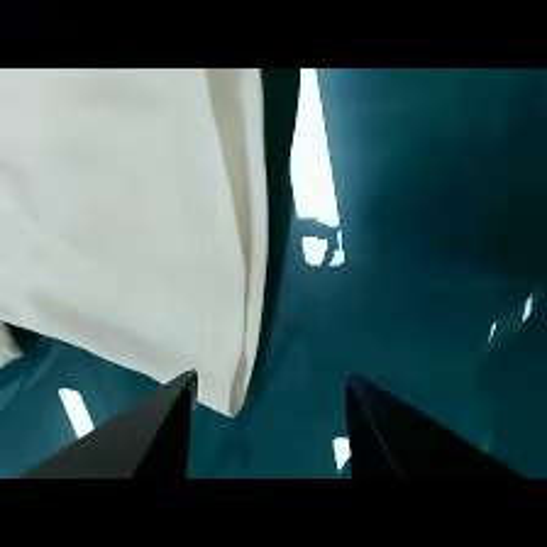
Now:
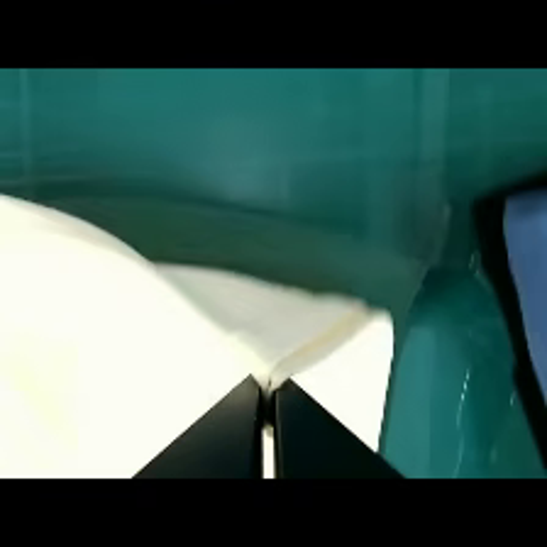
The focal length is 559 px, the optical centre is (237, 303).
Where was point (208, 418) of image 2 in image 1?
on the gripper
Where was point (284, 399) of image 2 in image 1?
on the gripper
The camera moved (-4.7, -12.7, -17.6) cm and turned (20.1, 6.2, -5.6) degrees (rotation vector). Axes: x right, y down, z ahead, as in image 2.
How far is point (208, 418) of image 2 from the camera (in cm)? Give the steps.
In image 1: it moves with the camera, so can't triangulate
Depth ≈ 12.9 cm
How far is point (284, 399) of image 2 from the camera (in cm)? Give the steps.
In image 1: it moves with the camera, so can't triangulate
Depth ≈ 14.1 cm
